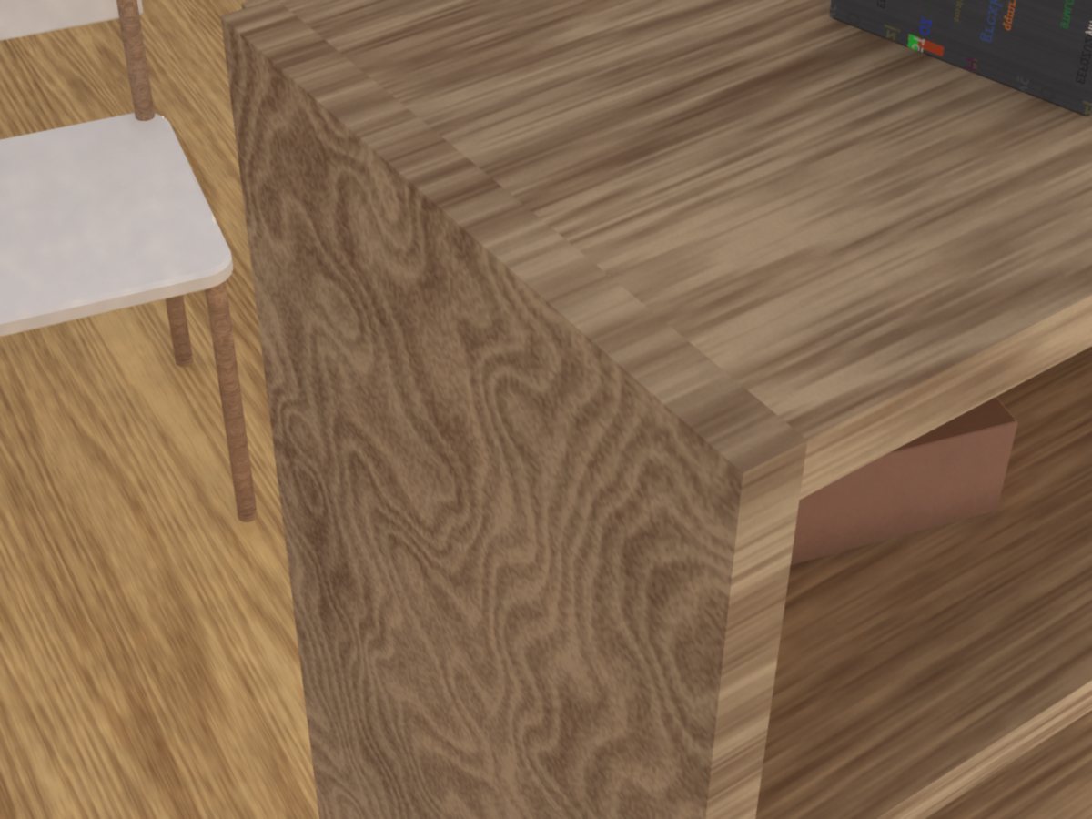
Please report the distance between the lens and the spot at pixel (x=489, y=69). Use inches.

Roughly 16.2 inches.

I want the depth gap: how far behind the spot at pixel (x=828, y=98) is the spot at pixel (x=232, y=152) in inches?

Roughly 117.5 inches.

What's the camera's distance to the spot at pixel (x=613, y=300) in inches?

Roughly 13.7 inches.

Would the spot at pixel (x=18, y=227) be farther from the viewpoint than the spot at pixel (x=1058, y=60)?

Yes.

